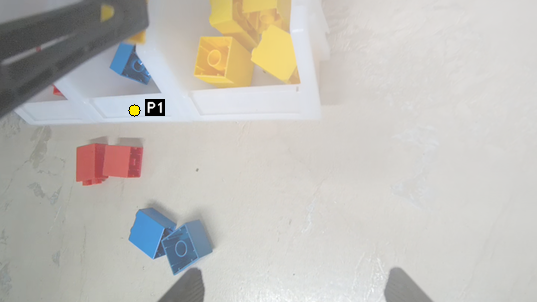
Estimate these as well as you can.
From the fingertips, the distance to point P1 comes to 8.7 inches.
